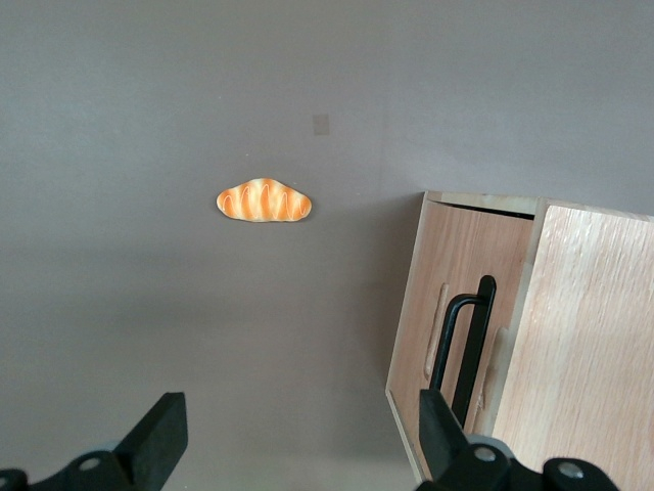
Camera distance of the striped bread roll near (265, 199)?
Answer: about 56.6 cm
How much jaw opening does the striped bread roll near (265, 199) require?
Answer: about 6.3 cm
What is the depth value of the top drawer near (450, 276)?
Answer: about 46.7 cm
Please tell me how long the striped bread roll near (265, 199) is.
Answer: about 13.7 cm
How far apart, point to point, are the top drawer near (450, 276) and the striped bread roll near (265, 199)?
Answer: about 27.4 cm
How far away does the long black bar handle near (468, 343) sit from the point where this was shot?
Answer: about 38.7 cm
